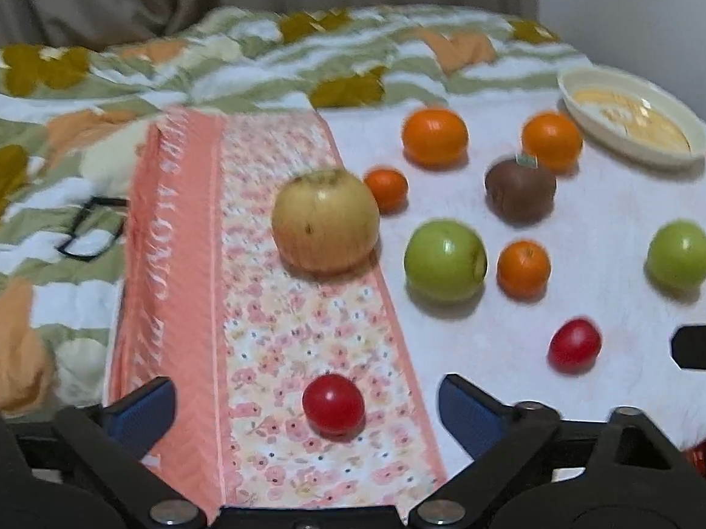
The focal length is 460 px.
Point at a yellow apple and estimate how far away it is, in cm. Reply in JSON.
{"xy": [326, 221], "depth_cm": 27.7}
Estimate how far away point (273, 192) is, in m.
0.378
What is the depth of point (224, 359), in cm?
27.5
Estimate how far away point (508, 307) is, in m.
0.278
